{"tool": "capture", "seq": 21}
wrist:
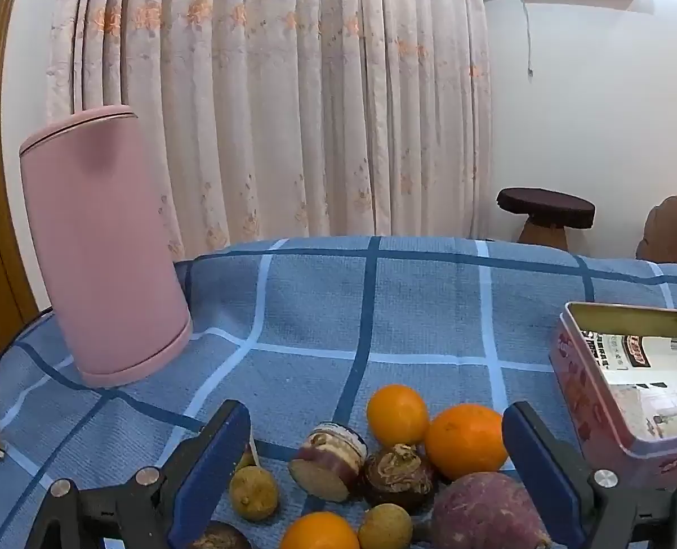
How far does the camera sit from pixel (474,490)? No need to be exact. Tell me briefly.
The distance between the lens and pixel (474,490) is 11 cm.
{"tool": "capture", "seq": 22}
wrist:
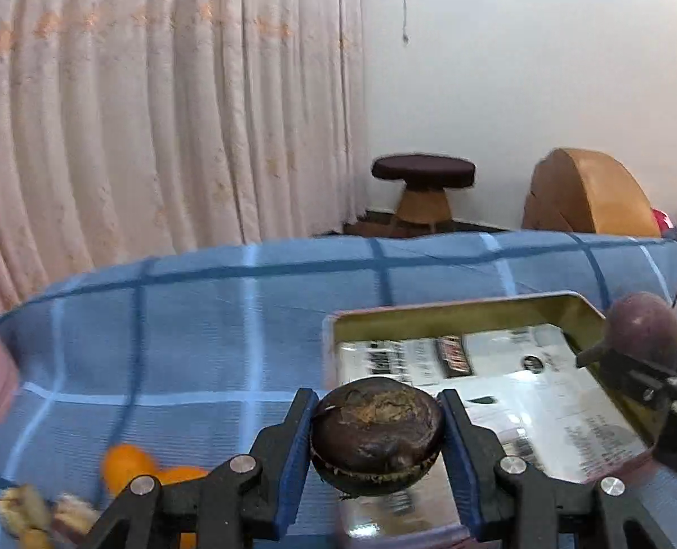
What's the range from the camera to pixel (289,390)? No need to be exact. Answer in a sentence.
Relative to the camera, pixel (289,390) sits at a depth of 23 cm.
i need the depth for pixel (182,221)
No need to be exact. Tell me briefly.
The depth of pixel (182,221) is 118 cm.
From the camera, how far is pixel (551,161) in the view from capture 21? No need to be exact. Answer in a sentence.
Pixel (551,161) in the view from capture 21 sits 200 cm from the camera.
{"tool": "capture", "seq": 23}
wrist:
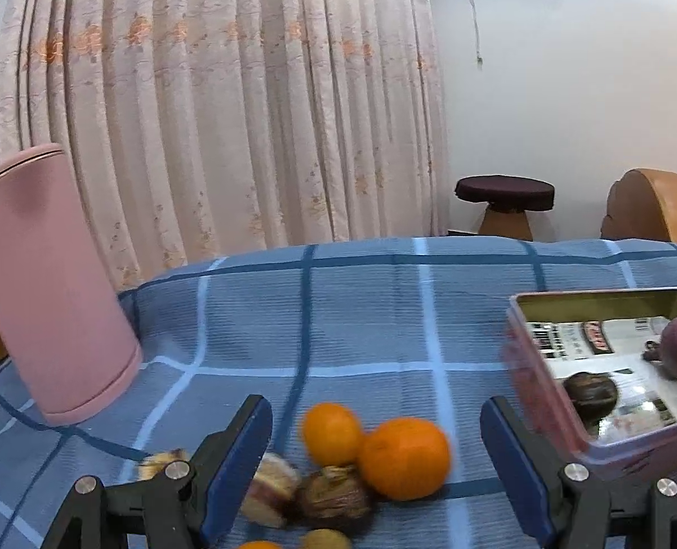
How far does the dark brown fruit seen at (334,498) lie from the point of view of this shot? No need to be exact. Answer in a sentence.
Measured from the camera, the dark brown fruit seen at (334,498) is 14 cm away.
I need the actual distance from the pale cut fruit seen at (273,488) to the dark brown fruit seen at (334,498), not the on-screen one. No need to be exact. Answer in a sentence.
The dark brown fruit seen at (334,498) lies at a distance from the pale cut fruit seen at (273,488) of about 3 cm.
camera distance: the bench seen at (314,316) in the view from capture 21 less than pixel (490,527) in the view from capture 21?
no
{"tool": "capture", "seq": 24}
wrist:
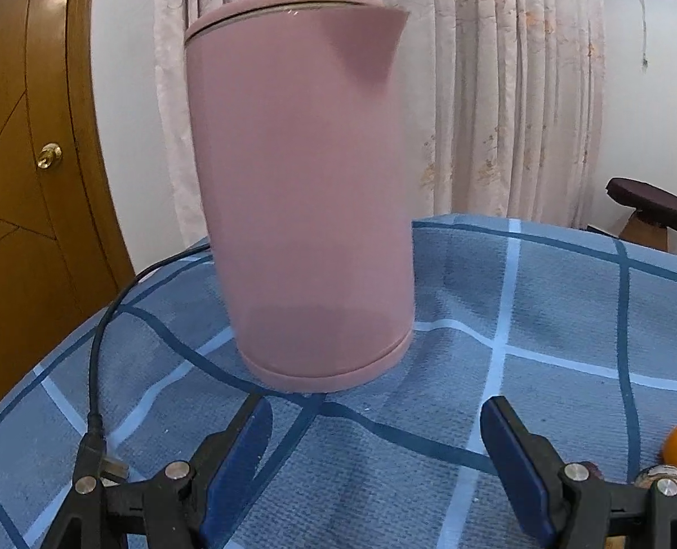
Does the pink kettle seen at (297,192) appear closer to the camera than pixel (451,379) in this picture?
yes
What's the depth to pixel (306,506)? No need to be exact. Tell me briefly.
Pixel (306,506) appears at a camera distance of 14 cm.
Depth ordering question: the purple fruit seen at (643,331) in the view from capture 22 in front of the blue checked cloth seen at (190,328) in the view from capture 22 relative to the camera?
yes
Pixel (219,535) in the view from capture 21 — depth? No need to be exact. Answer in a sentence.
The distance from the camera to pixel (219,535) in the view from capture 21 comes out to 11 cm.
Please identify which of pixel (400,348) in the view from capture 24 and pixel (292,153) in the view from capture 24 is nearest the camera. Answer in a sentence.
Of pixel (292,153) in the view from capture 24 and pixel (400,348) in the view from capture 24, the one nearer the lens is pixel (292,153) in the view from capture 24.
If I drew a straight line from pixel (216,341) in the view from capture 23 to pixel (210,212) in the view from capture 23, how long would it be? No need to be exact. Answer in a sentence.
From pixel (216,341) in the view from capture 23 to pixel (210,212) in the view from capture 23 it is 88 cm.
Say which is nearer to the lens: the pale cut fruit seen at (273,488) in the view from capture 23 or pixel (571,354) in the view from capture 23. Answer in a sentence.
Between the pale cut fruit seen at (273,488) in the view from capture 23 and pixel (571,354) in the view from capture 23, the lens is nearest to the pale cut fruit seen at (273,488) in the view from capture 23.
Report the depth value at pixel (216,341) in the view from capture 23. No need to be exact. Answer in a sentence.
The range from the camera to pixel (216,341) in the view from capture 23 is 30 cm.
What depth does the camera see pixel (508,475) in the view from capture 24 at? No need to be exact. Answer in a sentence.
The camera sees pixel (508,475) in the view from capture 24 at a depth of 8 cm.
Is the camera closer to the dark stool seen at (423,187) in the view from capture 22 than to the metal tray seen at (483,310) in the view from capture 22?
no
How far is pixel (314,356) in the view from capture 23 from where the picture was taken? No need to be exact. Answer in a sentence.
The distance from the camera to pixel (314,356) in the view from capture 23 is 27 cm.
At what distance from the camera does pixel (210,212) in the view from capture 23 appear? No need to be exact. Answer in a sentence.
The z-distance from the camera to pixel (210,212) in the view from capture 23 is 108 cm.
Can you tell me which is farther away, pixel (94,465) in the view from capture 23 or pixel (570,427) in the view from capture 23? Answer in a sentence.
Seen from the camera, of pixel (94,465) in the view from capture 23 and pixel (570,427) in the view from capture 23 the further one is pixel (94,465) in the view from capture 23.
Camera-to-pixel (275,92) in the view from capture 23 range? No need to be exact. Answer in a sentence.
The camera sees pixel (275,92) in the view from capture 23 at a depth of 117 cm.
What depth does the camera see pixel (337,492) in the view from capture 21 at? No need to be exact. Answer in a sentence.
Relative to the camera, pixel (337,492) in the view from capture 21 sits at a depth of 15 cm.
